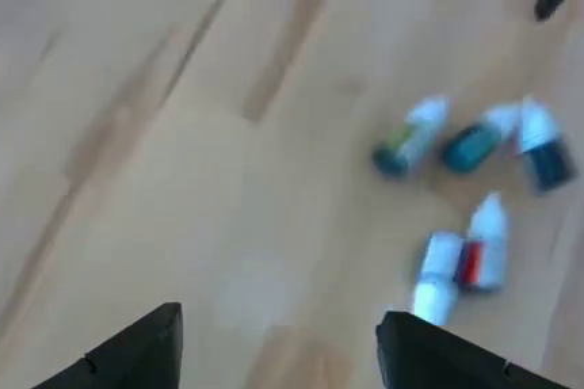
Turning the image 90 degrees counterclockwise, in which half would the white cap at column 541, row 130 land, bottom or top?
top
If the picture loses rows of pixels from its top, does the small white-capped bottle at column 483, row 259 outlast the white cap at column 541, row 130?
yes
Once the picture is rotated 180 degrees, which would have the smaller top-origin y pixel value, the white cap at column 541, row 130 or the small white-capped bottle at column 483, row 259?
the small white-capped bottle
